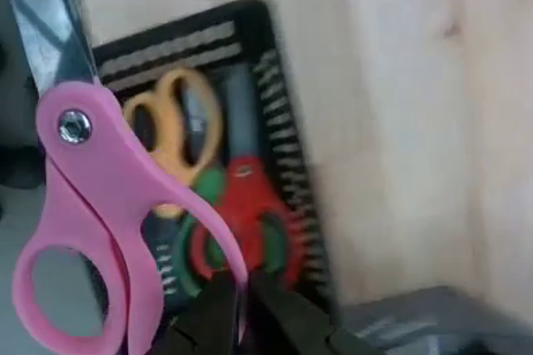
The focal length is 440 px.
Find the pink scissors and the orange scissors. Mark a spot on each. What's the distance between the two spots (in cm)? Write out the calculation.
Pink scissors: at (109, 184), depth ≈ 9.4 cm
Orange scissors: at (161, 101), depth ≈ 21.6 cm
Difference across the image ≈ 5.1 cm
Depth difference = 21.6 - 9.4 = 12.2 cm
Straight-line distance = sqrt(difference across the image^2 + depth difference^2) = sqrt(5.1^2 + 12.2^2) = 13.2 cm
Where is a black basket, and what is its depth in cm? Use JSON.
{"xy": [224, 38], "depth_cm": 18.9}
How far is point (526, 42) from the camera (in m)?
0.21
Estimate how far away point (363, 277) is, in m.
0.25
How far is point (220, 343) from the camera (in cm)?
7.0
